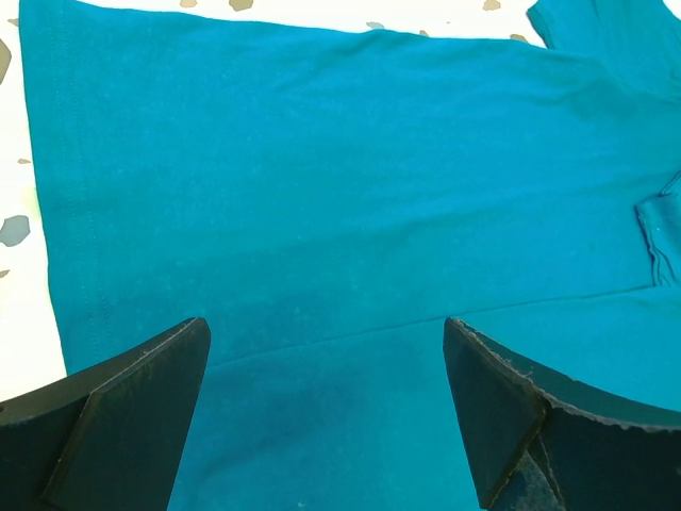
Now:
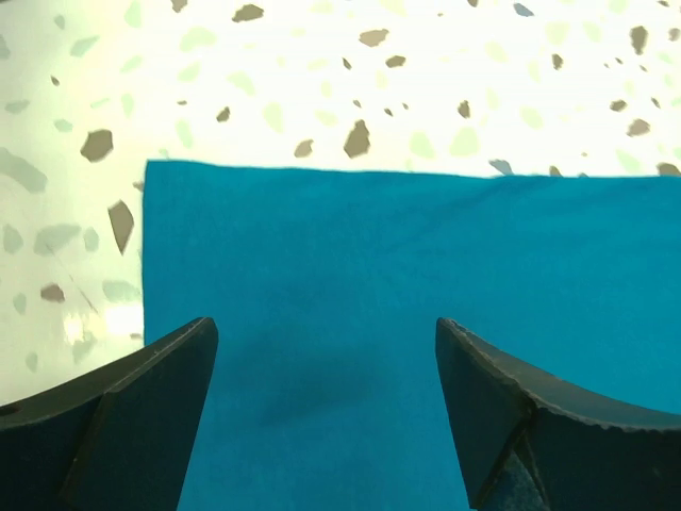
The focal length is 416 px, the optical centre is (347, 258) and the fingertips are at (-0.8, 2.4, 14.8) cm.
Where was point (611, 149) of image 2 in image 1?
[470, 19]
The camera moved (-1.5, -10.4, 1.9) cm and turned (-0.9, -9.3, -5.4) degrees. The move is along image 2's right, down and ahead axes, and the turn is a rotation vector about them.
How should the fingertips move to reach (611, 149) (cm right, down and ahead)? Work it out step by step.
Same point in image 1: (470, 19)
Lens distortion: small
With the camera's turn undone = (470, 19) rotated by (0.9, 9.3, 5.4) degrees = (574, 10)
Disparity in y = 10 − 149 = -139 px
Pixels from centre = 10 − 258 = -248 px
Depth = (focal length × move down − pixels from centre × move ahead) / disparity = (416 × (-10.4) − (-248) × 1.9) / (-139) = (-4326.4 − (-471.2)) / (-139) = -3855.2 / (-139) = 27.7 cm
Right of the camera ≈ 17.8 cm
Down from the camera ≈ -7.4 cm
From the fingertips = (right, down, depth) − fingertips = (17.8, -7.4, 27.7) − (-0.8, 2.4, 14.8) = (18.6, -9.8, 12.9) cm
Between the fingers? no
